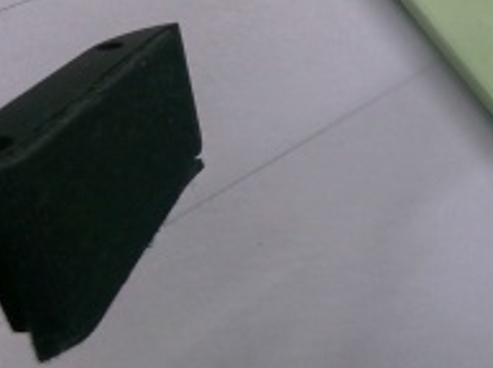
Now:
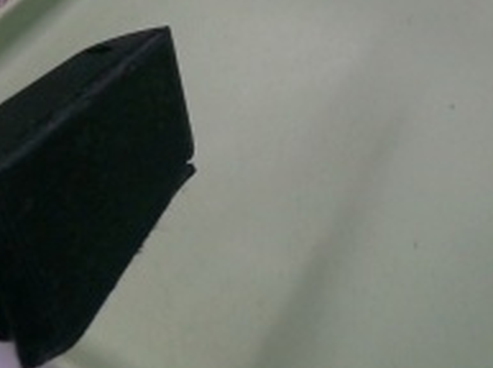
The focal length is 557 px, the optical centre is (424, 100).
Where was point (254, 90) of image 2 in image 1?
out of view
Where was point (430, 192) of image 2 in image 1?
out of view
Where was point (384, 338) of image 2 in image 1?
out of view
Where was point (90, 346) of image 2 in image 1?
out of view
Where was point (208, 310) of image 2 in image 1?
out of view
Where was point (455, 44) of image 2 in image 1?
out of view
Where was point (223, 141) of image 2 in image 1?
out of view
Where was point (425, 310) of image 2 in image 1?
out of view
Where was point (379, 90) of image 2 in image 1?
out of view
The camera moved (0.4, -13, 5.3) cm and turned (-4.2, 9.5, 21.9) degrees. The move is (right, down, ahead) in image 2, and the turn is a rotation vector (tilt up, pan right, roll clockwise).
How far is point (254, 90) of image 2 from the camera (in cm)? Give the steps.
Match in image 1: out of view, so can't triangulate
Depth by eye ≈ 19.7 cm
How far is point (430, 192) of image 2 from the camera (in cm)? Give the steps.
Match in image 1: out of view, so can't triangulate
Depth by eye ≈ 19.3 cm
